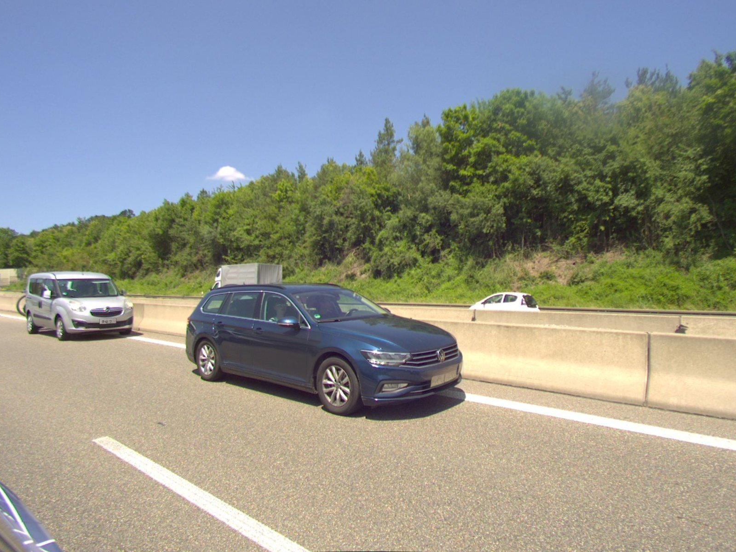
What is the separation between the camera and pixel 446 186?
43913mm

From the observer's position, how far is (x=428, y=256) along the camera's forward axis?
42.5 m

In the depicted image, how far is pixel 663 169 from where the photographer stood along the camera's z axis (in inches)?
1231

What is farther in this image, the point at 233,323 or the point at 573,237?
the point at 573,237

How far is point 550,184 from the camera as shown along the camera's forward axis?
35779mm

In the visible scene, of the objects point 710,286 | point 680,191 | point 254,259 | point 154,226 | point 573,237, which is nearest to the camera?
point 710,286

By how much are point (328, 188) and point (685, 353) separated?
5098 cm

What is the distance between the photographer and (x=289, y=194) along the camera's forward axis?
6298 centimetres

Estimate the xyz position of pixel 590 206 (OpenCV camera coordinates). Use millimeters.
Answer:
(16540, -5039, 33971)

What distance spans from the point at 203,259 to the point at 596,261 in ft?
184

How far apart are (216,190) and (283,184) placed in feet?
53.5

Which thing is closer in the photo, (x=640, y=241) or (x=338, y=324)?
(x=338, y=324)

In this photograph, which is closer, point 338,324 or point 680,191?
point 338,324

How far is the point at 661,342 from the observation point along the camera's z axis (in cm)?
529

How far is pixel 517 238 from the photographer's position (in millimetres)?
40351

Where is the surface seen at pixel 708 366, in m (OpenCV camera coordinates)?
(3.71, 0.96, 4.97)

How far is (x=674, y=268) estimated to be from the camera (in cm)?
2818

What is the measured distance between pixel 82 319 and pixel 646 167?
3269cm

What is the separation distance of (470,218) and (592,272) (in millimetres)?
9927

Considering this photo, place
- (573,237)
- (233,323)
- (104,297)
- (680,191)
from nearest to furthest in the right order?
(233,323) → (104,297) → (680,191) → (573,237)

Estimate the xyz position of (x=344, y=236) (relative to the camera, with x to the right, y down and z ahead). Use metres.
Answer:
(-2.64, -4.34, 51.63)

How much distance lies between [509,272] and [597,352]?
101 ft

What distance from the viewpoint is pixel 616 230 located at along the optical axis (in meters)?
34.8
